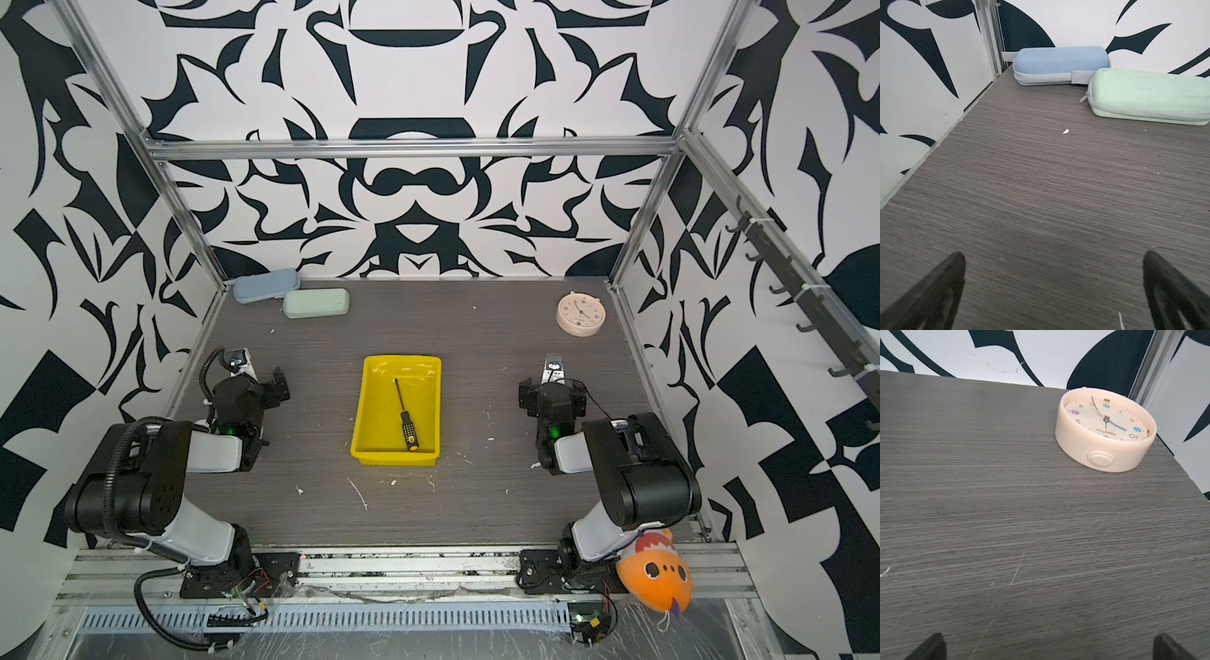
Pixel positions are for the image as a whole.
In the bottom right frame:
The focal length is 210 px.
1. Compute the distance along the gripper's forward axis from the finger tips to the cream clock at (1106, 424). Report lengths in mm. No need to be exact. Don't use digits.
Two hundred nineteen millimetres.
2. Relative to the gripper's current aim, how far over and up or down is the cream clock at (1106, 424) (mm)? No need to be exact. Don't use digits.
Right: fifty-seven millimetres, up: sixty-nine millimetres.
